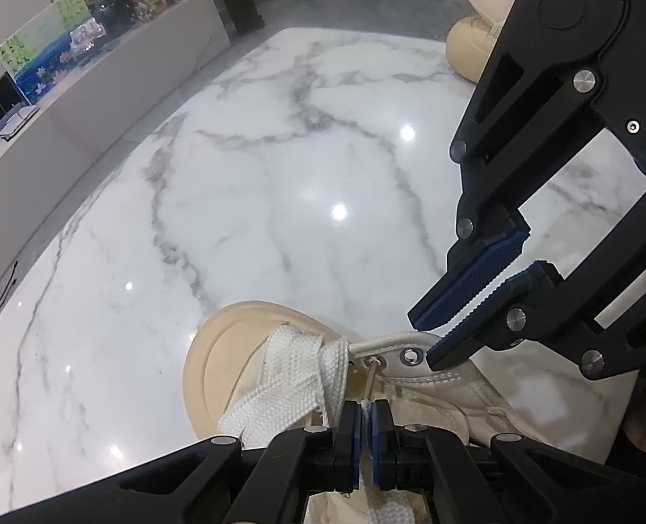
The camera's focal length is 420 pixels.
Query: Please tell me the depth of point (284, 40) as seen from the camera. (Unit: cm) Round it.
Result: Maybe 58 cm.
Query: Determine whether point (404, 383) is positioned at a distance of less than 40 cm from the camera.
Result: yes
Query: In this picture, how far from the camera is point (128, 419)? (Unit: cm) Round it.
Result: It's roughly 28 cm from the lens.
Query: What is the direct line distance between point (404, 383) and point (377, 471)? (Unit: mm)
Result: Estimated: 73 mm.
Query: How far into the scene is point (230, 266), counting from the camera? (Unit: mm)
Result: I'd estimate 339 mm.
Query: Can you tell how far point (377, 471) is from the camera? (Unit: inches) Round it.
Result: 4 in or so.
